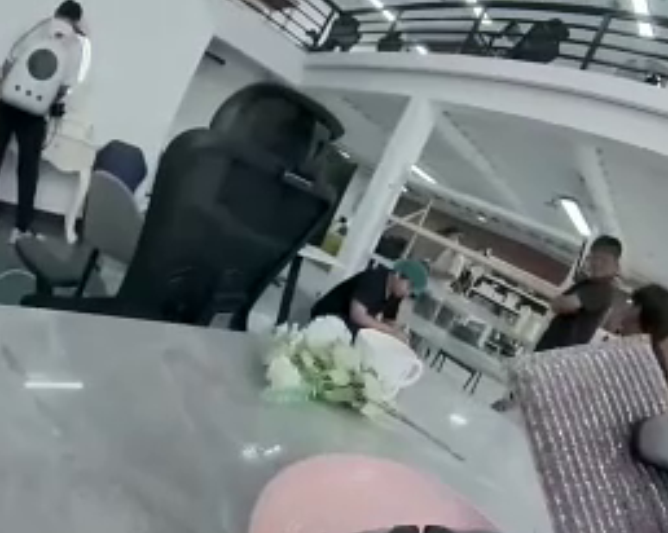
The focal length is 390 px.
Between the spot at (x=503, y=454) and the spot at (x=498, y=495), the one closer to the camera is the spot at (x=498, y=495).
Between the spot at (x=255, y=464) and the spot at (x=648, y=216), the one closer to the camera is the spot at (x=255, y=464).
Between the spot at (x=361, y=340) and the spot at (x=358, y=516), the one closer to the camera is the spot at (x=358, y=516).
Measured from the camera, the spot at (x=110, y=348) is 445mm away.
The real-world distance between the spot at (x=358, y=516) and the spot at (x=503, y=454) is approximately 371mm.
